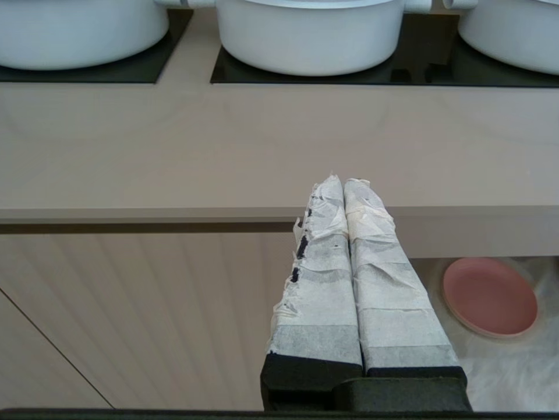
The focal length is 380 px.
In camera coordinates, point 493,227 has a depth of 16.6in.
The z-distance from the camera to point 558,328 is 28.5in.
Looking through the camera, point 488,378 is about 28.8in away.
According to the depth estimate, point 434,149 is 18.3in from the camera.
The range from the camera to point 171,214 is 16.0in.
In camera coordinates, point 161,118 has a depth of 20.8in.
